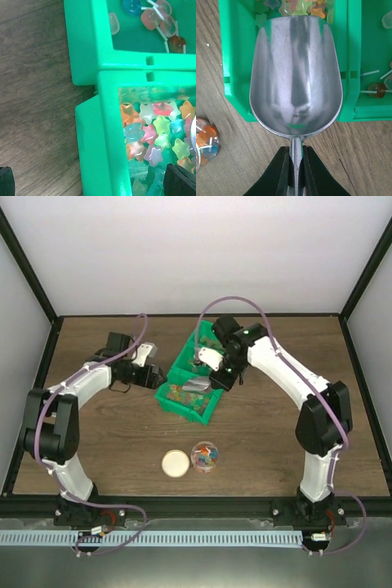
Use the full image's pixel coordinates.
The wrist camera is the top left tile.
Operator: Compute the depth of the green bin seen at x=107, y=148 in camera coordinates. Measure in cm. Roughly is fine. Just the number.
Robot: 11
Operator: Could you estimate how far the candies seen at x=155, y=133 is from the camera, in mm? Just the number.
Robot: 214
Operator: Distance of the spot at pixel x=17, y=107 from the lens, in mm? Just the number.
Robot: 170
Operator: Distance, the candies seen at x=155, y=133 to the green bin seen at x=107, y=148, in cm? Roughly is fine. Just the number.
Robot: 12
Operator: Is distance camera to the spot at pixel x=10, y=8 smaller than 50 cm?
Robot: yes
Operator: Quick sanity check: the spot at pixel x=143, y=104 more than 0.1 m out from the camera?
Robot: yes
